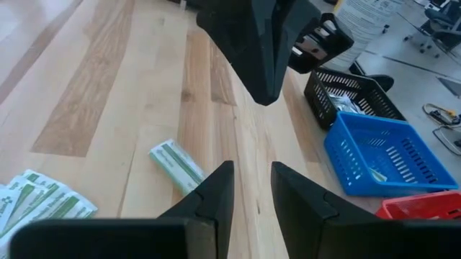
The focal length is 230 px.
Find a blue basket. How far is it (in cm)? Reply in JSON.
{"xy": [375, 143], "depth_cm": 39.9}
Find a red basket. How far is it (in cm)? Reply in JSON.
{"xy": [437, 205], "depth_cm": 30.4}
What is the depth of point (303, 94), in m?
0.44
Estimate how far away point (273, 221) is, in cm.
25.5
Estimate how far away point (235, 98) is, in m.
0.36
